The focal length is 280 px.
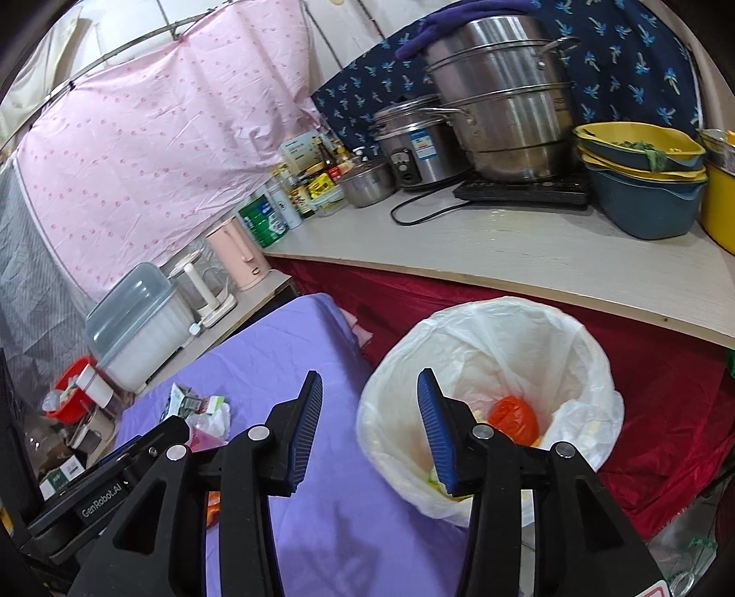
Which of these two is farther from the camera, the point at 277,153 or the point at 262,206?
the point at 277,153

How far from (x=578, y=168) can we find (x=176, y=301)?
1102 mm

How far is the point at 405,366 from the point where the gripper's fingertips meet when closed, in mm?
214

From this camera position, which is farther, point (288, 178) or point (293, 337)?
point (288, 178)

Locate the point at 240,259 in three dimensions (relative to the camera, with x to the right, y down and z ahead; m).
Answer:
(-0.431, -0.165, 0.878)

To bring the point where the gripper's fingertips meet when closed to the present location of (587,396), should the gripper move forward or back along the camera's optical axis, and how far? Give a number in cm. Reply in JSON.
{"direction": "forward", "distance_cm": 5.0}

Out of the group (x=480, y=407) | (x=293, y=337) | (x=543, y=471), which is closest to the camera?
(x=543, y=471)

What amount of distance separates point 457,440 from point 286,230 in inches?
43.39

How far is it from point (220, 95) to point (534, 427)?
144.5 centimetres

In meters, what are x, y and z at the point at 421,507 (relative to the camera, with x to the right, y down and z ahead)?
(0.041, 0.156, 0.181)

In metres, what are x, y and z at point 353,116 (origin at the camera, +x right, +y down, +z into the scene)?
(-0.067, -0.818, 1.013)

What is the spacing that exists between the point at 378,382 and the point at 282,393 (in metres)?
0.17

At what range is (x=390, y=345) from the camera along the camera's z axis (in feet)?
2.97

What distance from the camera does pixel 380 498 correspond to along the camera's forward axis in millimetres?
230

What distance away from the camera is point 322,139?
106.3 centimetres

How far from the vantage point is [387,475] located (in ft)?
0.72

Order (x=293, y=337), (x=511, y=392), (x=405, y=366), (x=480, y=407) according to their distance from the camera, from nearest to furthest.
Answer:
(x=405, y=366) < (x=511, y=392) < (x=480, y=407) < (x=293, y=337)

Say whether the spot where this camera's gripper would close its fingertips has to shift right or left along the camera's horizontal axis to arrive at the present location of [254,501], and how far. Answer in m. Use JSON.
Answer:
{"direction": "left", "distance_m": 0.028}

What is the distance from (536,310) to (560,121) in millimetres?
347

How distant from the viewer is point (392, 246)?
0.54 m

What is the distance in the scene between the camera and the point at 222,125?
85.7 centimetres

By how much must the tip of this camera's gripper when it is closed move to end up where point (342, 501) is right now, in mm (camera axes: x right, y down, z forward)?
(-29, 157, 110)

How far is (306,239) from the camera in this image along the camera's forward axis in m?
0.86

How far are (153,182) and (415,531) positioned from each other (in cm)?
120.0

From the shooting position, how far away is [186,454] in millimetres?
62

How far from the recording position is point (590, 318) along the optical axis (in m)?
0.26

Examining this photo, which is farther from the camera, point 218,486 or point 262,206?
point 262,206
